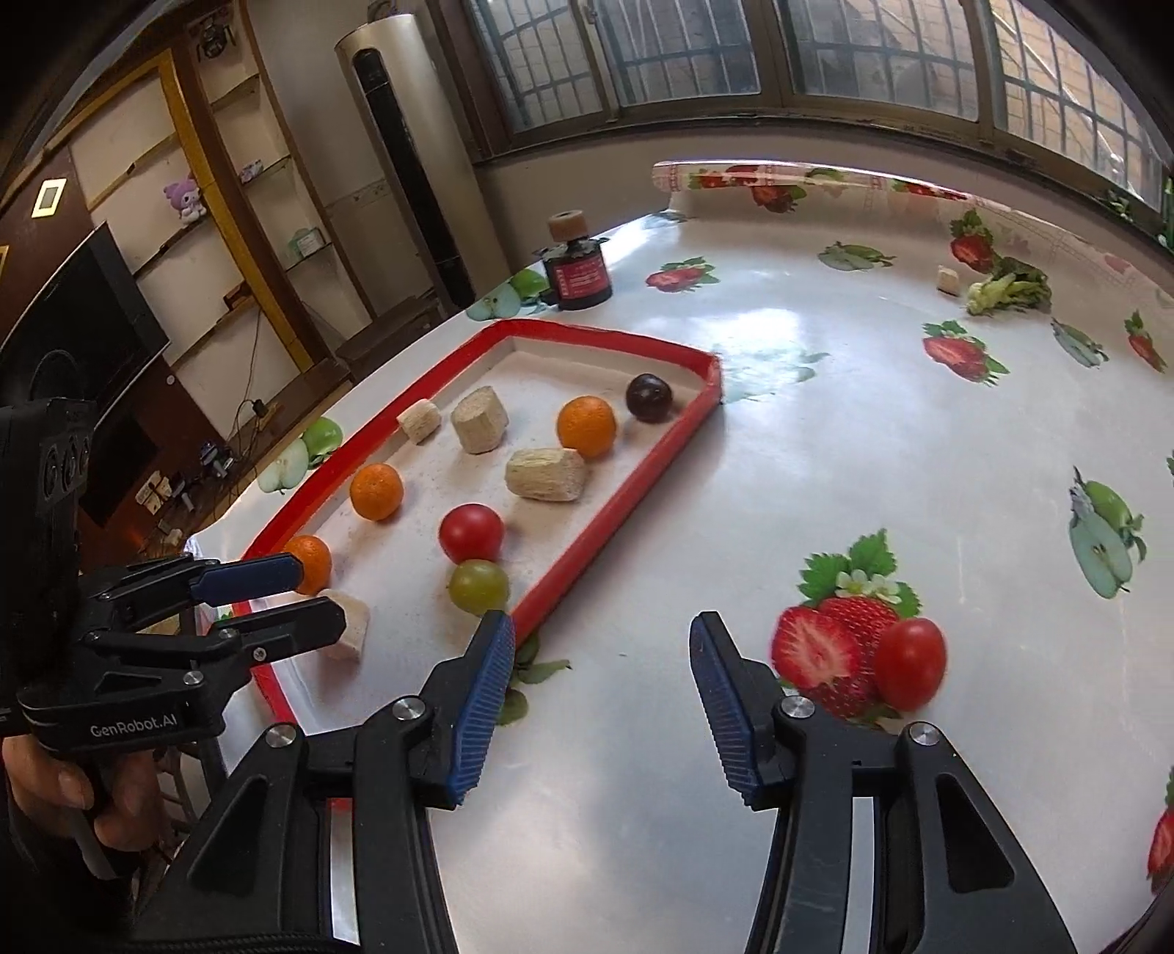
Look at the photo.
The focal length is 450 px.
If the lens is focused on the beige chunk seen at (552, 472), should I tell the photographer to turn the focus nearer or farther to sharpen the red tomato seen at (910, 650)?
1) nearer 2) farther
1

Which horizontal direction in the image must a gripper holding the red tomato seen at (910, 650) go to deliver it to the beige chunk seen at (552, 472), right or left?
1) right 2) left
2

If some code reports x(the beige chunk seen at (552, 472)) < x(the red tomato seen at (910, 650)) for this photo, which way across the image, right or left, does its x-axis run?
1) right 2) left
1

